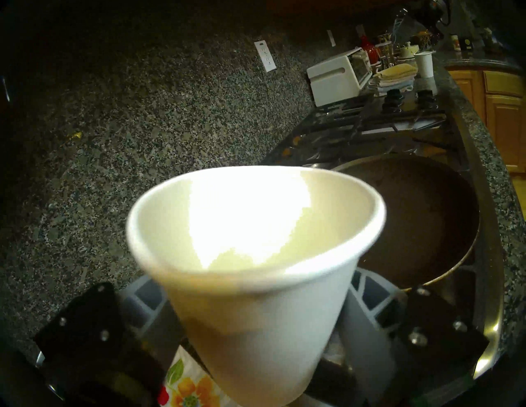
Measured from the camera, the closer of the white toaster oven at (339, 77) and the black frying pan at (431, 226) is the black frying pan.
